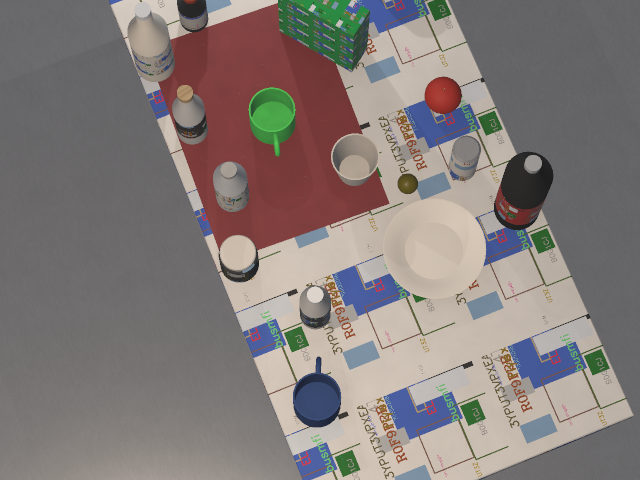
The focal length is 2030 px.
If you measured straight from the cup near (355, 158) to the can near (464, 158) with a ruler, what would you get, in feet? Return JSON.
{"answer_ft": 0.8}
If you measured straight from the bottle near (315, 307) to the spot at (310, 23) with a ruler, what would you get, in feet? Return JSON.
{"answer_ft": 1.8}
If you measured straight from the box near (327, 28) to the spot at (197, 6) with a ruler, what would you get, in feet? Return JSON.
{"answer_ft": 0.9}
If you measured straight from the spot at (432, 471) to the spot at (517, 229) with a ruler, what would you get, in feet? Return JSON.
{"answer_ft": 1.6}
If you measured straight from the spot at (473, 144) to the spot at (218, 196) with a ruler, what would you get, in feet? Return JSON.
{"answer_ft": 1.6}
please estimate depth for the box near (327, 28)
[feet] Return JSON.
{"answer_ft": 12.4}
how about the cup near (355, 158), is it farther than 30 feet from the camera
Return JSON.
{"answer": false}
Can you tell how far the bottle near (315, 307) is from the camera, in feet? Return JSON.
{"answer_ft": 12.1}
